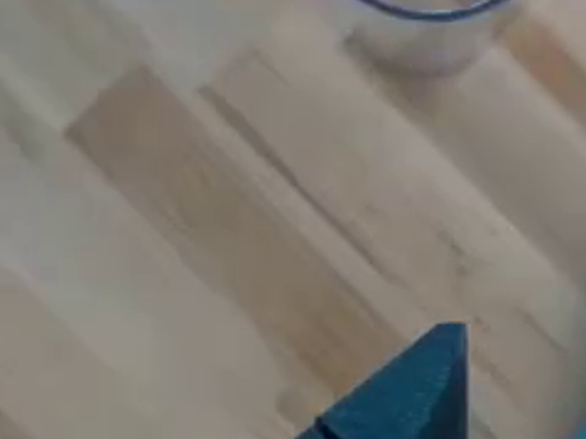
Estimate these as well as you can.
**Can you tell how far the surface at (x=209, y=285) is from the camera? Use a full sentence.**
By my estimate, the surface at (x=209, y=285) is 11.8 in from the camera.

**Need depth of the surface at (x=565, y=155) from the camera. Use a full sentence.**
From the viewpoint of this photo, the surface at (x=565, y=155) is 11.2 in away.

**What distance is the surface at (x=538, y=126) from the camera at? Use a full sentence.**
The camera is separated from the surface at (x=538, y=126) by 11.3 in.

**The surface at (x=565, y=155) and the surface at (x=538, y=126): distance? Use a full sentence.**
The distance of the surface at (x=565, y=155) from the surface at (x=538, y=126) is about 0.6 in.

